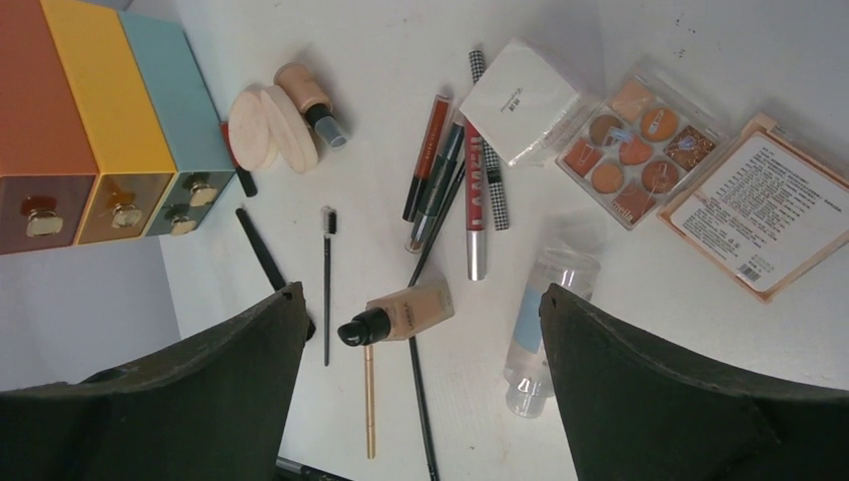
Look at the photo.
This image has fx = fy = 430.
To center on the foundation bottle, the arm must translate left.
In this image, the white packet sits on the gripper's right.
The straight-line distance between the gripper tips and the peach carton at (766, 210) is 7.2 inches.
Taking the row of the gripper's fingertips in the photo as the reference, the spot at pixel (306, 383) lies below it.
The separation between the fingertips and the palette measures 6.9 inches.
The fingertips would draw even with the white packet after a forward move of 5.4 inches.
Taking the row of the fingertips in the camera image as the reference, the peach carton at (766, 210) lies above it.
